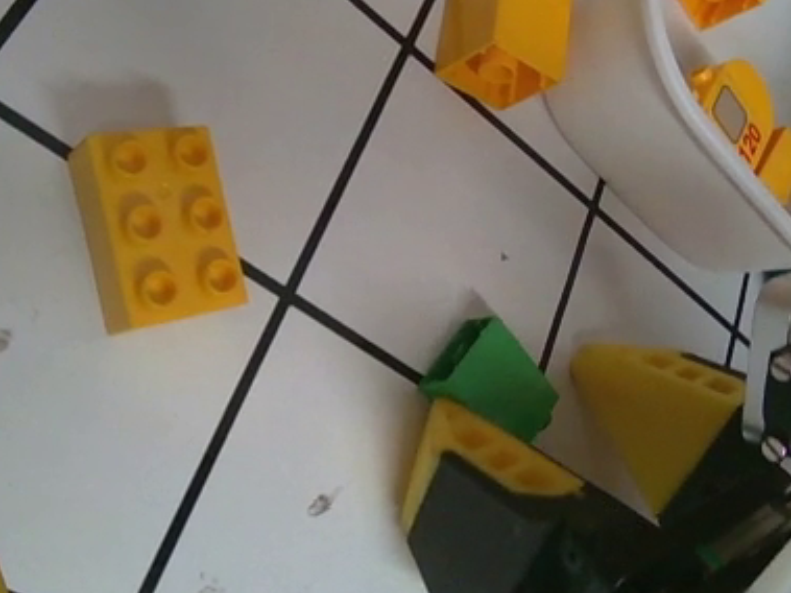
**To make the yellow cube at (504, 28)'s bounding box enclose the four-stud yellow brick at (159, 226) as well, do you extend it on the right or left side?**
left

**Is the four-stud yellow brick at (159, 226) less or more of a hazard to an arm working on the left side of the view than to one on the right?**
more

